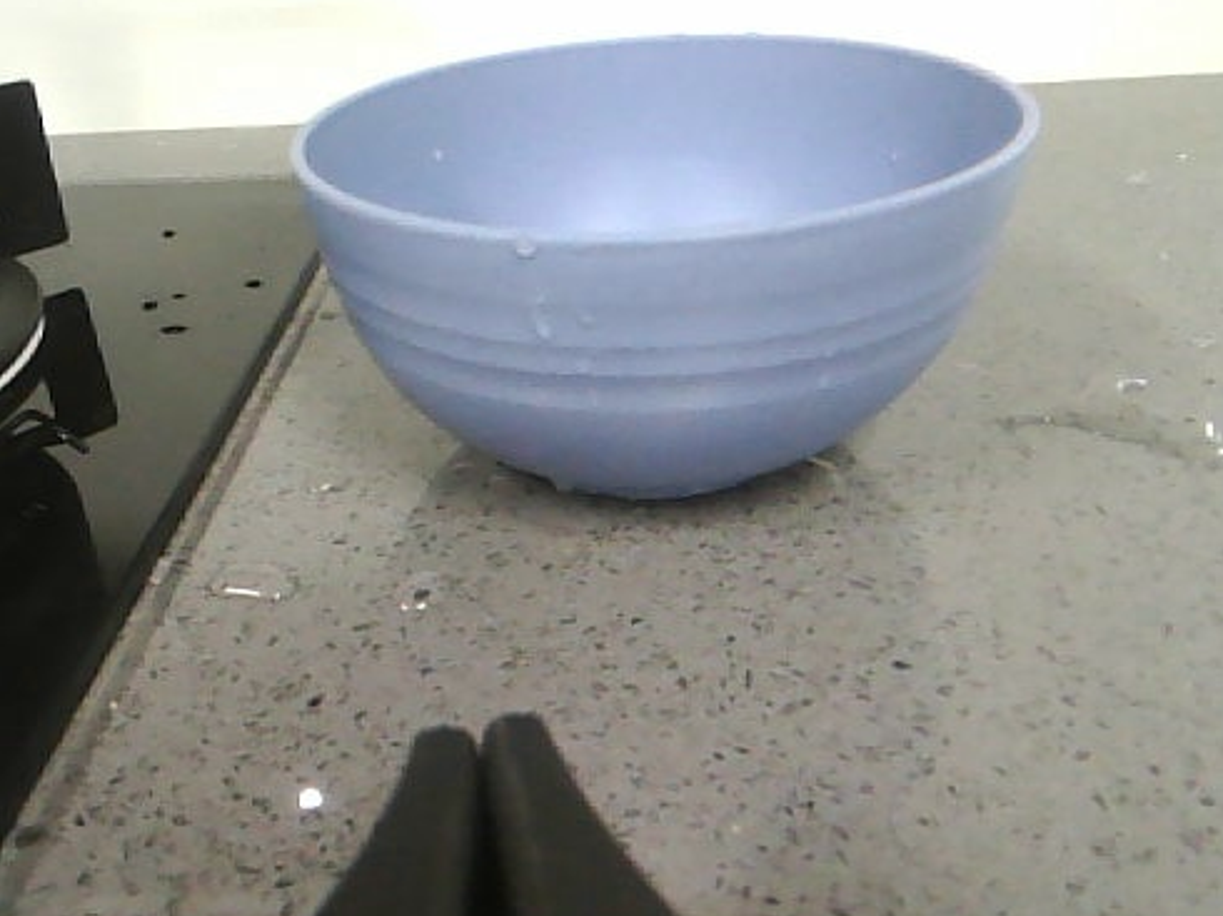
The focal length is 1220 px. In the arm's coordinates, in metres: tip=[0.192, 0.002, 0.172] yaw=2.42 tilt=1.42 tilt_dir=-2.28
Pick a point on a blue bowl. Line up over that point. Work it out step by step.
Blue bowl: at (677, 258)
Going straight down, the gripper lands: below the image
Error right in the image ≈ 0.033 m
Error up in the image ≈ 0.096 m
Image right, in the arm's axes = (cos(yaw), sin(yaw)) = (cos(2.42), sin(2.42)) = (-0.751, 0.661)
Image up, in the arm's axes = (-sin(yaw), cos(yaw)) = (-0.661, -0.751)
Move = error right * image right + error up * image up = 0.033 * (-0.751, 0.661) + 0.096 * (-0.661, -0.751) = (-0.088, -0.050) m
Target = tip + move = (0.192, 0.002) + (-0.088, -0.050) = (0.104, -0.048) m
Length of the move = sqrt((-0.088)^2 + (-0.050)^2) = 0.101 m
Lined up before moving (within 0.02 m)? 0.101 >= 0.02, so no
